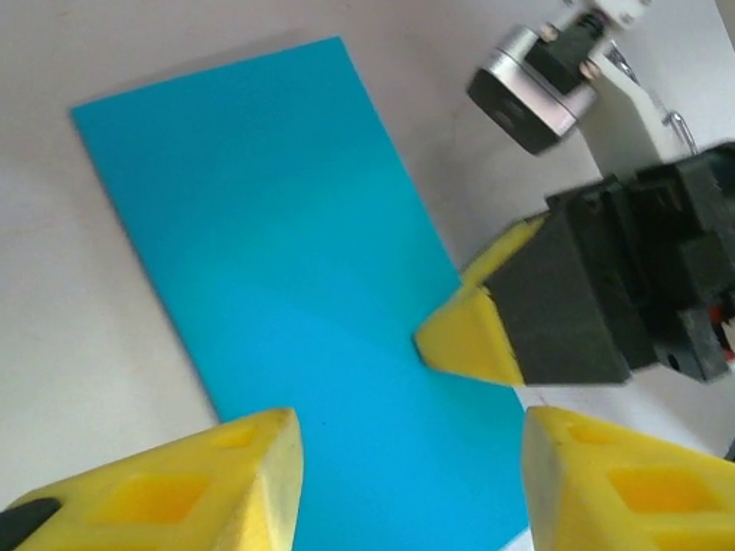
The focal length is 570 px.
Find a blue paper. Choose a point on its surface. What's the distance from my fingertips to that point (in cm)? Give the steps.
Where the fingertips would meet: at (411, 436), depth ≈ 9.4 cm
Blue paper: at (261, 188), depth ≈ 19.6 cm
Forward = object depth − fingertip depth = 19.6 − 9.4 = 10.2 cm
Right of the fingertips ≈ -5.0 cm
Down from the fingertips ≈ -4.7 cm
Distance = √(forward² + right² + down²) = √(10.2² + (-5.0)² + (-4.7)²) = 12.3 cm
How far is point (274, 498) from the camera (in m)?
0.078
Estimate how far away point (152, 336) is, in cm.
17.3
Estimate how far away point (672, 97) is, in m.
0.433
